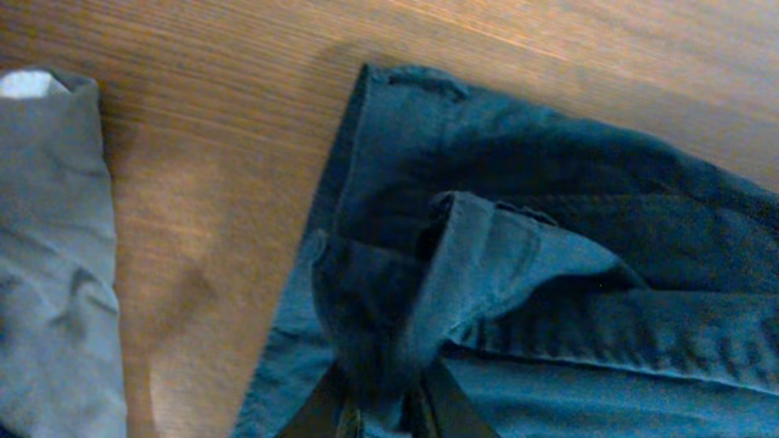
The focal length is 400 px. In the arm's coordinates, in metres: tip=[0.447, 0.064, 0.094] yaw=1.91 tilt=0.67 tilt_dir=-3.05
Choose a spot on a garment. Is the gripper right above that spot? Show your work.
Garment: at (61, 351)
Going straight down, the gripper lands at: (348, 327)
Offset right in the picture ≈ -0.117 m
Offset up in the picture ≈ -0.009 m
Picture right, in the arm's axes = (cos(yaw), sin(yaw)) = (cos(1.91), sin(1.91)) = (-0.333, 0.943)
Picture up, in the arm's axes = (-sin(yaw), cos(yaw)) = (-0.943, -0.333)
Move = offset right × picture right + offset up × picture up = -0.117 × (-0.333, 0.943) + (-0.009) × (-0.943, -0.333) = (0.047, -0.107) m
Goal = tip + move = (0.447, 0.064) + (0.047, -0.107) = (0.494, -0.043) m
Length of the move = √(0.047² + (-0.107)²) = 0.117 m
Lined up (within 0.02 m)? 0.117 ≥ 0.02, so no
